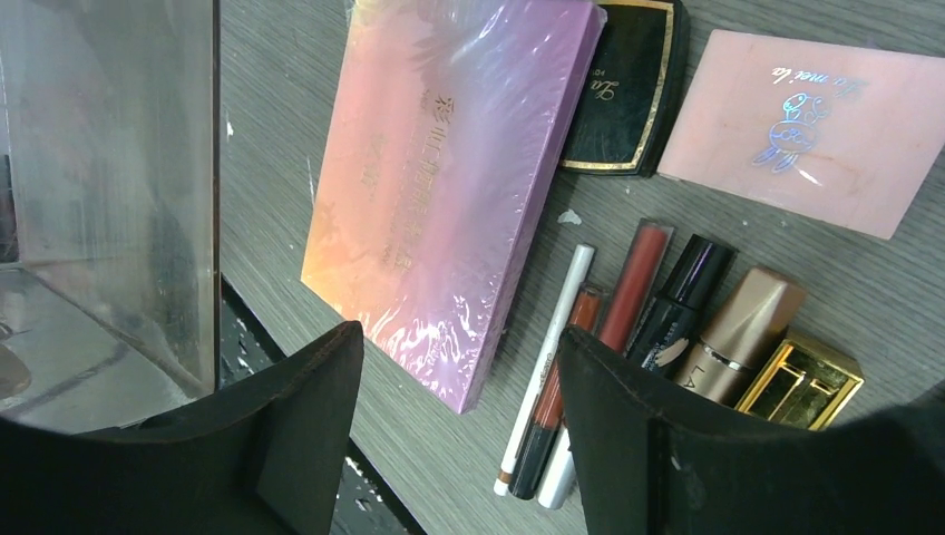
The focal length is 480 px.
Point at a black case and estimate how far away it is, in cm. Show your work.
Location: (627, 106)
Opposite edges: (588, 76), (680, 100)
Size in pixels = √((680 − 588)² + (100 − 76)²) = 95 px
Actual size ≈ 3.5 cm
Depth = focal length × actual size / size in pixels = 480 × 3.5 / 95 = 17.7 cm
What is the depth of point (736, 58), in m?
0.162
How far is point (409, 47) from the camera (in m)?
0.227
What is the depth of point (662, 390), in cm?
8.9
